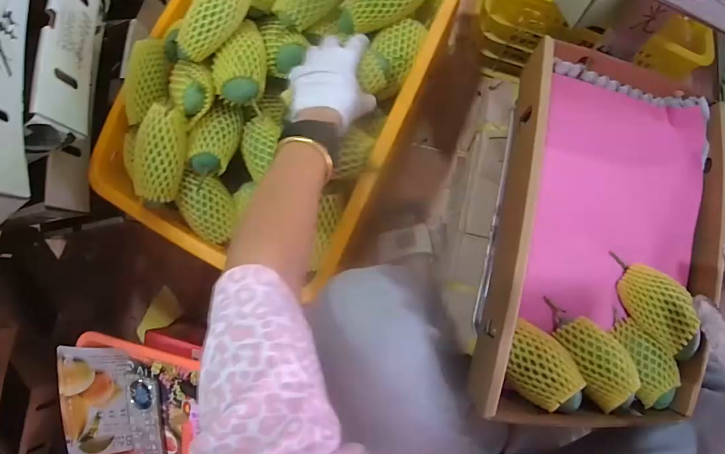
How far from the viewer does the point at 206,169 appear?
480mm

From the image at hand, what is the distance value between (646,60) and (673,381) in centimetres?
51.0

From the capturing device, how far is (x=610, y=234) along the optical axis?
18.08 inches

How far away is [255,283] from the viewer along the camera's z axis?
0.266m

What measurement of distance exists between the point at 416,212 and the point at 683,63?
0.566 m

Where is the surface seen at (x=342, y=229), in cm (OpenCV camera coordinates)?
(-2.4, 0.3, 47.1)

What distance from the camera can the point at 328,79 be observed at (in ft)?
1.353

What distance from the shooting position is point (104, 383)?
564 mm

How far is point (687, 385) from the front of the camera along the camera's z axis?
35.1 centimetres

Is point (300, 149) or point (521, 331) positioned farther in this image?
point (521, 331)

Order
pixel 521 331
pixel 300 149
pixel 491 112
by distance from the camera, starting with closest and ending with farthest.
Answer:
1. pixel 300 149
2. pixel 521 331
3. pixel 491 112

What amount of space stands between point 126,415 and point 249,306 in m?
0.568

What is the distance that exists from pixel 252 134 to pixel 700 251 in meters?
0.600

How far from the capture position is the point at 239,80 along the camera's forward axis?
1.489ft

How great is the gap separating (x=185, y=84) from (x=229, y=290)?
30.4 cm

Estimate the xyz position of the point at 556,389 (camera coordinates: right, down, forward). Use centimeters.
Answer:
(19.4, 17.3, 36.5)

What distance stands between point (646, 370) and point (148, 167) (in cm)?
63.2

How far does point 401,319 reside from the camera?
1.162ft

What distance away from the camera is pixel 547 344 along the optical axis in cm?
39.5

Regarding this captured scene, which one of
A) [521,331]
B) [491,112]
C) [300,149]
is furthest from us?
[491,112]

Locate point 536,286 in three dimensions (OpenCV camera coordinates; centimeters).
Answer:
(21.5, 7.8, 47.7)
